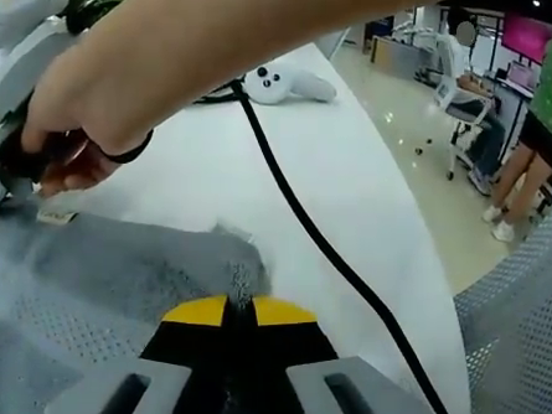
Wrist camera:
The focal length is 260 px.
**Question:** What's the camera depth reading for pixel (200, 112)?
**Answer:** Around 0.308 metres

**Question:** Can you tell how far pixel (106, 27) is from the camera?
**Answer:** Around 0.067 metres

**Question:** Please tell me the depth of pixel (139, 96) as seen from the camera.
**Answer:** Around 0.082 metres

**Question:** How far away does pixel (300, 272) sit from the point where this was shot?
**Answer:** Around 0.150 metres

**Question:** What's the z-distance of pixel (66, 148) from the camera?
**Answer:** Around 0.124 metres

**Question:** I need to know: is pixel (439, 148) nearer the camera than pixel (315, 206) is?
**Answer:** No

**Question:** Roughly how far is pixel (139, 96) from pixel (106, 27) in the actual scene?
**Answer:** Around 0.034 metres

